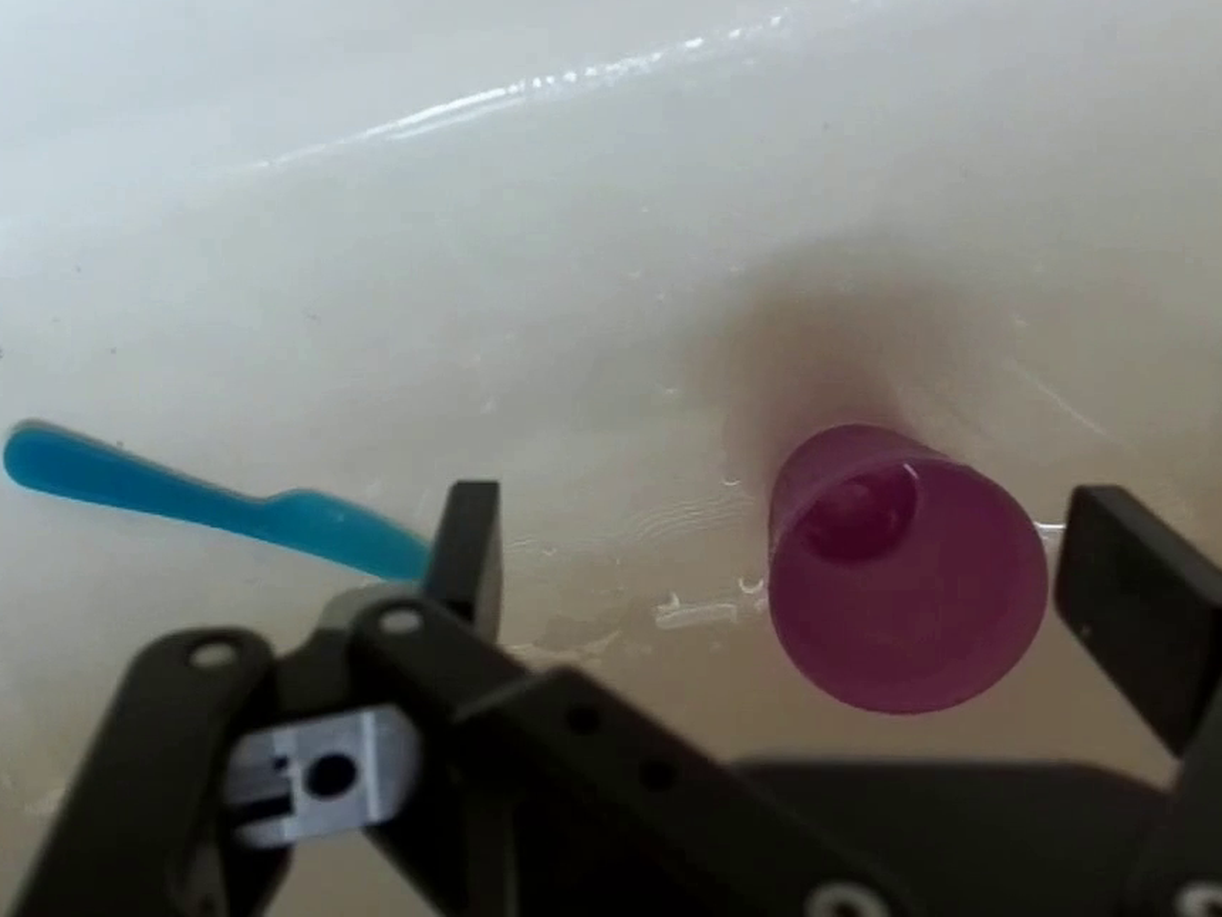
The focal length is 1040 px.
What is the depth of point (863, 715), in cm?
39.5
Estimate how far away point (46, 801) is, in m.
0.407
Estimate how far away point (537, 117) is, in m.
0.343
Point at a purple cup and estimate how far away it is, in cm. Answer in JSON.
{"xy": [904, 604], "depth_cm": 34.2}
